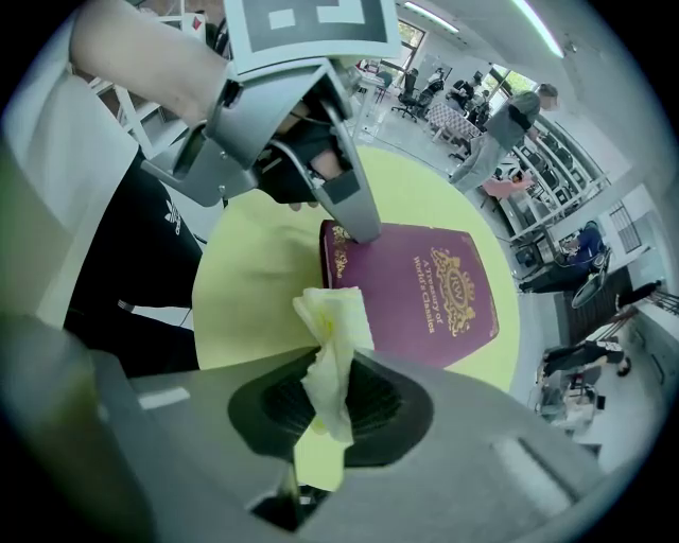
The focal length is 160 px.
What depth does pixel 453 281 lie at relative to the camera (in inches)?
6.14

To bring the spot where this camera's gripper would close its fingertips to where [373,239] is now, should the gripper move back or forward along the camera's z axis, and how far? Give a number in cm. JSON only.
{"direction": "forward", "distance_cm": 2.7}

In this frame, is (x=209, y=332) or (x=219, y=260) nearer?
(x=209, y=332)

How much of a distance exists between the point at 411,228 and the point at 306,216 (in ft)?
0.419

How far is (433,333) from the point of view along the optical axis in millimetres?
130

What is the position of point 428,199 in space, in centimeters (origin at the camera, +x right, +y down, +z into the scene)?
(17.8, -13.1, 27.3)

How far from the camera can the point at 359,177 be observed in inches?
3.40

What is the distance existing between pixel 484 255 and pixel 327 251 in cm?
33.9

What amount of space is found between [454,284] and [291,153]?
194 millimetres

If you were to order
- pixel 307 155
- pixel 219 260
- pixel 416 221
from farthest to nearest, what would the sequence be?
pixel 416 221 → pixel 219 260 → pixel 307 155

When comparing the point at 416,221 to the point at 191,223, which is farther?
the point at 191,223

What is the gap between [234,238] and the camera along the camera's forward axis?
0.538 ft

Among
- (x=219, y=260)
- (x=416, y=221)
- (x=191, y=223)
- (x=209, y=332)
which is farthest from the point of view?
(x=191, y=223)

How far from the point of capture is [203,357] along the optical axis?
4.45 inches

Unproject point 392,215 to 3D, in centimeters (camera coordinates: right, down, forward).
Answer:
(8.5, -7.9, 23.1)

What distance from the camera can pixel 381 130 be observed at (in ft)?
6.430

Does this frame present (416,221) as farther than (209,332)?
Yes

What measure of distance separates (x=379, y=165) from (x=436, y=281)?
0.250m

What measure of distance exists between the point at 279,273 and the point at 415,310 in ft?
0.453

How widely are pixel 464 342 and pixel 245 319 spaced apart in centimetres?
22.3

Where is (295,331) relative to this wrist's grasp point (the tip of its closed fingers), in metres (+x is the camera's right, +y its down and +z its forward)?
(-0.032, 0.008, 0.037)

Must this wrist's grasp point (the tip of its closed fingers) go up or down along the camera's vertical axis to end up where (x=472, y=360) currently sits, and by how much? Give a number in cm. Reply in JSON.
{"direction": "down", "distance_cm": 8.9}

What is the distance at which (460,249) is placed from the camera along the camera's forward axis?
0.584ft

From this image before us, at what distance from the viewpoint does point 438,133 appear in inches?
84.44

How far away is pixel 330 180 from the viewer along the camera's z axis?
85mm

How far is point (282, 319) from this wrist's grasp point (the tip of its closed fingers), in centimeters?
5.9

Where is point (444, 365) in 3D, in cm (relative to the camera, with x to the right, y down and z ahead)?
(10.4, 9.5, 12.3)
